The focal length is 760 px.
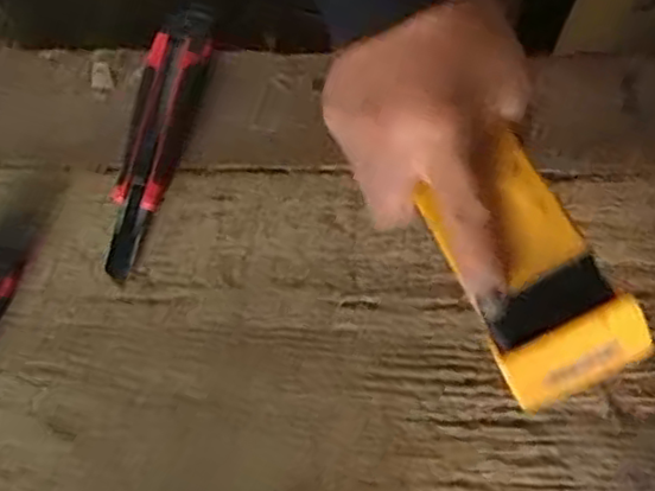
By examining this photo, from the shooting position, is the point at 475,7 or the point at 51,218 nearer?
the point at 475,7

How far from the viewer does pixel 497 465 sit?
1.493 feet

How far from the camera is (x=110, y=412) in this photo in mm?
472

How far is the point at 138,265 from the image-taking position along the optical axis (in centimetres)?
49.3

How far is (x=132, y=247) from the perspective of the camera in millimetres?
492

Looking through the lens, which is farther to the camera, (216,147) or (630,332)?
(216,147)

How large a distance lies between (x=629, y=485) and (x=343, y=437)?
0.575 ft

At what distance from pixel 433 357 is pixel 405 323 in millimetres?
28

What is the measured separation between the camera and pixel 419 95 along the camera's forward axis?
0.334 meters

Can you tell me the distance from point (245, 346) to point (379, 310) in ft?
0.291

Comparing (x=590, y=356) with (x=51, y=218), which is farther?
(x=51, y=218)

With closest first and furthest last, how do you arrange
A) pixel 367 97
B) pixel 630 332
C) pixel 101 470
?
pixel 630 332 → pixel 367 97 → pixel 101 470

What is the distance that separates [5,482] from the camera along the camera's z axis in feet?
1.500

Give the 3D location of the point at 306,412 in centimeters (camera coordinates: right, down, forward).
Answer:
(-1.3, 10.4, 46.9)

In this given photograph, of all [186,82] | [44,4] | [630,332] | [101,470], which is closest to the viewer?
[630,332]

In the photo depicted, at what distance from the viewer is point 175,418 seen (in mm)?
471

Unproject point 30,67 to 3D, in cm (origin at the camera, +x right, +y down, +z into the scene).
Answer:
(-20.3, -12.2, 52.6)

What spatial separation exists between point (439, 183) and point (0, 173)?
0.323 metres

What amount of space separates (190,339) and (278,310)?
0.059m

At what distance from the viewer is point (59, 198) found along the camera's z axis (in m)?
0.508

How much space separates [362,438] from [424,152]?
206 millimetres

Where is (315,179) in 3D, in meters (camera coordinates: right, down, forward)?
(-0.008, -0.044, 0.506)

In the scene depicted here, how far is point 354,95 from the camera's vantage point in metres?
0.354
